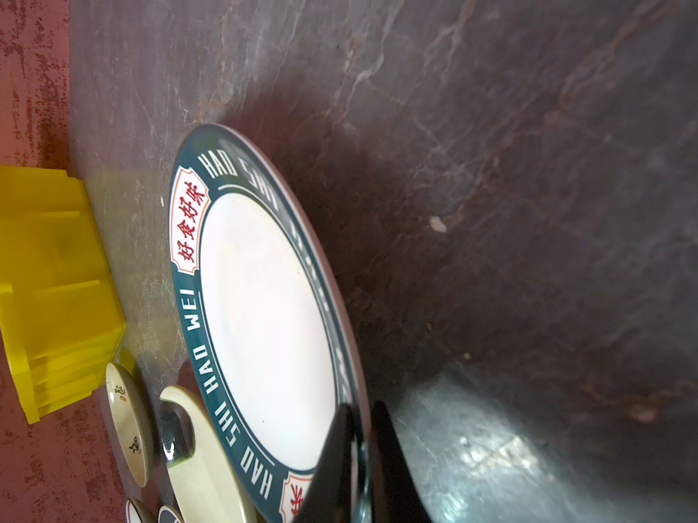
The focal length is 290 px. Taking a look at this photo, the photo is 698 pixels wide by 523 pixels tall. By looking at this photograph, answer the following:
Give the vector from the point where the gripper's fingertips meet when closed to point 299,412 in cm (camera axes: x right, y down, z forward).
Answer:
(-2.6, 2.2, 5.4)

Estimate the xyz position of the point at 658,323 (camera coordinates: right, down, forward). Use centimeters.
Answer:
(6.8, 1.3, 6.3)

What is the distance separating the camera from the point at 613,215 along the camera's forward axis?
6.5cm

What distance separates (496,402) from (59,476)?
887 mm

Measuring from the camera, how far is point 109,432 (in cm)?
62.3

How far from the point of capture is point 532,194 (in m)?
0.074

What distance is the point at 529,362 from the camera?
0.081m

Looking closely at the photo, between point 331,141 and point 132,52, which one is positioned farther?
point 132,52

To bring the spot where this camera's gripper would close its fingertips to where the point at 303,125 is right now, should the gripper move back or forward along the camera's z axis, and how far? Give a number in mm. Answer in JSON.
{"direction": "forward", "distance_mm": 28}

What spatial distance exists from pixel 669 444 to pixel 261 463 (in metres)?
0.173

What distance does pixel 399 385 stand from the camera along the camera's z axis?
11.2 centimetres

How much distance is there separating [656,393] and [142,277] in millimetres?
370

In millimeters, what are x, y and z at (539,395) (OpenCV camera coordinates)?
(53, 35, 81)

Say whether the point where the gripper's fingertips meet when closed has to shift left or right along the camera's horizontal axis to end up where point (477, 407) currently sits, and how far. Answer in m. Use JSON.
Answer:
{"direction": "right", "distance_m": 0.039}

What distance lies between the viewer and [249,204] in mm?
137

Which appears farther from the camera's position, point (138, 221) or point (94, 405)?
point (94, 405)

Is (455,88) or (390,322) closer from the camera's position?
(455,88)

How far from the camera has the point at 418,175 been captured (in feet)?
0.307

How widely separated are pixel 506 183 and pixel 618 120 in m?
0.025

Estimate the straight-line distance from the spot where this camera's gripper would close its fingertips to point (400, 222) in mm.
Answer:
63

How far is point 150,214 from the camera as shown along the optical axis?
263mm

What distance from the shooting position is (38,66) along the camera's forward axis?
1.251ft

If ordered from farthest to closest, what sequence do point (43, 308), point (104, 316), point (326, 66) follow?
point (104, 316)
point (43, 308)
point (326, 66)

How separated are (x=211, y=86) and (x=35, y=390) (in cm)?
47.0

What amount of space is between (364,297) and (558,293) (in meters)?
0.064

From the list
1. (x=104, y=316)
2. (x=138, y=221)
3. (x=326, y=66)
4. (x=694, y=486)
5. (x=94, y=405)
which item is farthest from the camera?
(x=94, y=405)

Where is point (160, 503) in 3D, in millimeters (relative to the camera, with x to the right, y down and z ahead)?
(-255, 308, 415)
